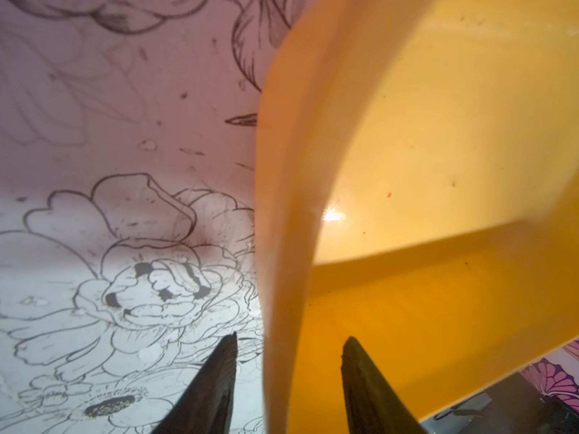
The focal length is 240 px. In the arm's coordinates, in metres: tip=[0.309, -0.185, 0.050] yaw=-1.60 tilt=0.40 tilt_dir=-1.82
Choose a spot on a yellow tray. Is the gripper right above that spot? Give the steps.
Yellow tray: pixel (454, 167)
Spot straight below the gripper: (263, 277)
Offset right in the image: about 0.106 m
Offset up in the image: about 0.044 m
Image right, in the arm's axes = (cos(yaw), sin(yaw)) = (cos(-1.60), sin(-1.60)) = (-0.029, -1.000)
Image up, in the arm's axes = (-sin(yaw), cos(yaw)) = (1.000, -0.029)
Move = offset right * image right + offset up * image up = 0.106 * (-0.029, -1.000) + 0.044 * (1.000, -0.029) = (0.041, -0.107) m
Target = tip + move = (0.309, -0.185) + (0.041, -0.107) = (0.350, -0.292) m
Length of the move = sqrt(0.041^2 + (-0.107)^2) = 0.115 m
Lined up (within 0.02 m)? 0.115 >= 0.02, so no
